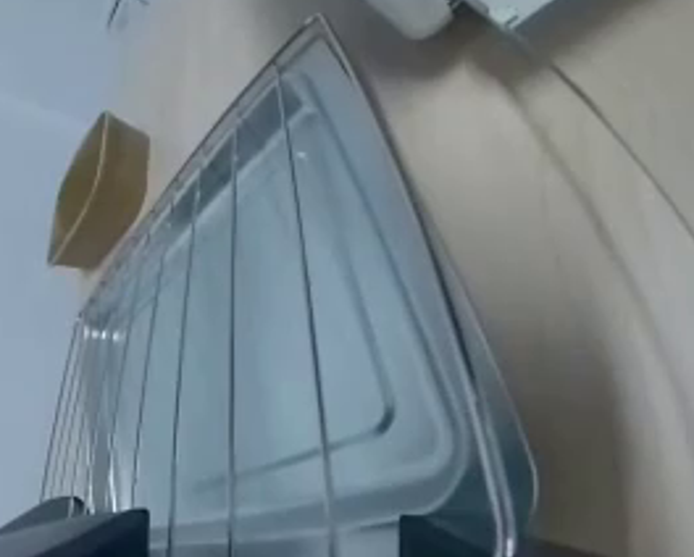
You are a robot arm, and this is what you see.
**Question:** Check whether the point at [584, 143] lies at a greater depth than the point at [95, 408]. Answer yes or no.
**Answer:** No

**Question:** Distance of the point at [293, 371] from the lens? [cm] Round it. Say it as you would aloud.
**Answer:** Sixteen centimetres

**Question:** please estimate depth for the point at [138, 6]
[cm] Round it. Say it as you would aloud.
**Answer:** One hundred nineteen centimetres

**Question:** Need the camera-distance difference: the point at [90, 174] minus the point at [358, 471]. [cm] Round it. Say it as you would aloud.
**Answer:** Twenty-five centimetres

**Question:** Looking at this photo, what's the depth of the point at [56, 253]? [cm] Round it. Say it as you would aloud.
**Answer:** Thirty-three centimetres

